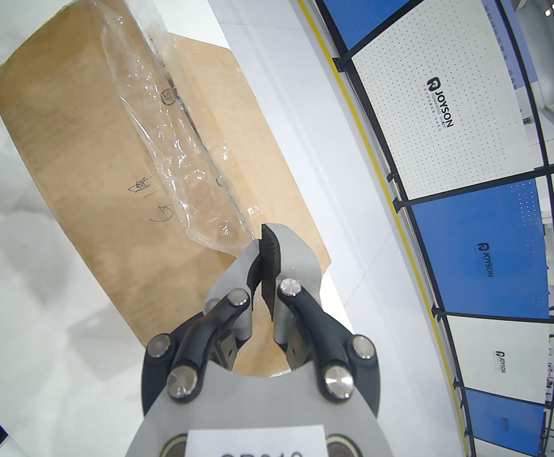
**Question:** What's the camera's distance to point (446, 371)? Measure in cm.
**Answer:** 252.6 cm.

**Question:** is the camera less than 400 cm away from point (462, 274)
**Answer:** Yes.

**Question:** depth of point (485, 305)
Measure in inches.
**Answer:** 81.3 in.

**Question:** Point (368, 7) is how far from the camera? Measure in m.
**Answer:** 1.522 m.

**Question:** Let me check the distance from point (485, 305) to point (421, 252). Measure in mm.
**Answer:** 789 mm.

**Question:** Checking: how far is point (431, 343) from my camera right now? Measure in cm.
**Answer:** 233.6 cm.

